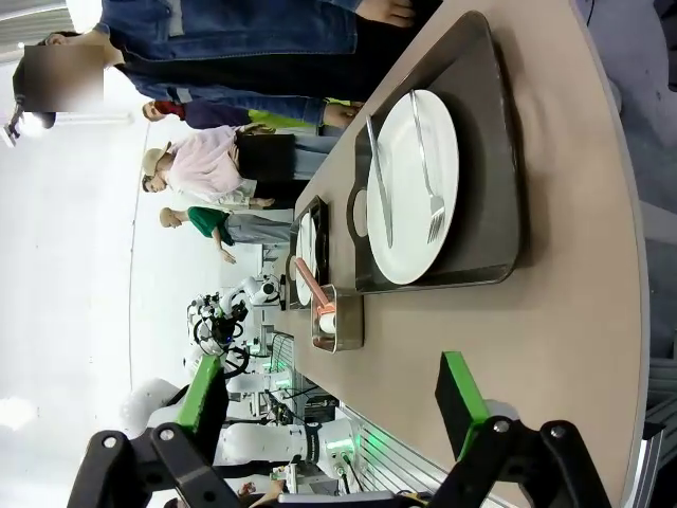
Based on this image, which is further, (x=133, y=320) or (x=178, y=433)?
(x=133, y=320)

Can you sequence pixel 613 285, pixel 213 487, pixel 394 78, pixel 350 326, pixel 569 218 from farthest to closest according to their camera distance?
pixel 350 326 > pixel 394 78 > pixel 569 218 > pixel 613 285 > pixel 213 487

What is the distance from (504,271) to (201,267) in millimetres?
4916

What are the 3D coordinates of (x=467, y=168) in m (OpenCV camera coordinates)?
(0.143, -0.103, 0.407)

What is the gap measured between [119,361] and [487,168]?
5.16m

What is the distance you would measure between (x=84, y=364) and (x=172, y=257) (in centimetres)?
192.9

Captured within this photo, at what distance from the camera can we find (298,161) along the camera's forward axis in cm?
230.3

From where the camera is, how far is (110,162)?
4682mm

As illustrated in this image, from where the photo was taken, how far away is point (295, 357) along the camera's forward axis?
1.26 metres

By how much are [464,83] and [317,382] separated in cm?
80.0

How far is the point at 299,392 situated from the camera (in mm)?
2112

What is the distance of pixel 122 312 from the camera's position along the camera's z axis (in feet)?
14.55

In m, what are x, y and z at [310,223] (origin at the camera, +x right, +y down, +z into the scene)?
(-0.078, -0.097, 1.017)

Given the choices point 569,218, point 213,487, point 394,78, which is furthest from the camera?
point 394,78

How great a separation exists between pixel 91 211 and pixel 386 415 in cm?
534.3

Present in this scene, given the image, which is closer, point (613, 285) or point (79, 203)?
point (613, 285)

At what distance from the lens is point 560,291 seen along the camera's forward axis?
0.912 feet

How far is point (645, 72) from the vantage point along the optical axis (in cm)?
82.3

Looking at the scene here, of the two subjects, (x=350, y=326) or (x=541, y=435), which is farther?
(x=350, y=326)

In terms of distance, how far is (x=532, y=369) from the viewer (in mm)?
300

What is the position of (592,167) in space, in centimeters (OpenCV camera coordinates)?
(19.4, -7.1, 24.5)

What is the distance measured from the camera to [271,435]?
3.303ft

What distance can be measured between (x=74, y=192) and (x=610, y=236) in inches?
230.87
